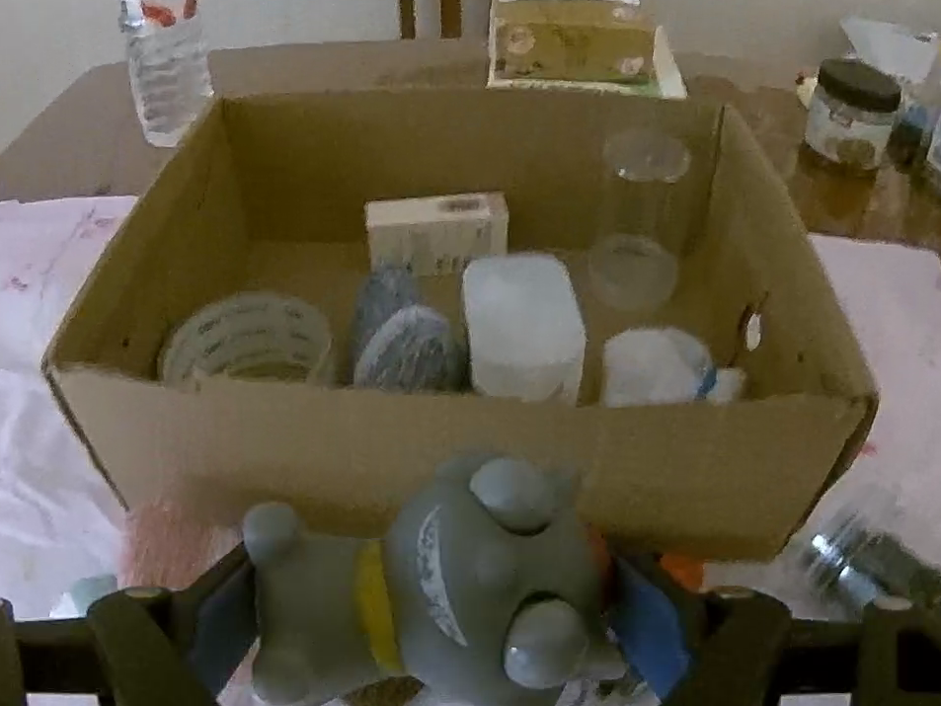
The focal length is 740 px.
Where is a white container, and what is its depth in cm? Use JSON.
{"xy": [524, 325], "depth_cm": 27.8}
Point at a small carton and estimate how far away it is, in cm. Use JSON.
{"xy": [437, 231], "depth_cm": 40.1}
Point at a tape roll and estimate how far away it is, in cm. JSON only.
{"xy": [248, 340], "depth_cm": 36.4}
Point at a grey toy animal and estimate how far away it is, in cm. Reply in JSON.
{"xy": [450, 587], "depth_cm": 12.3}
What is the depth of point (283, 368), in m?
0.378
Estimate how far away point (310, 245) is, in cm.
44.8
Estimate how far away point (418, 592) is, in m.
0.127
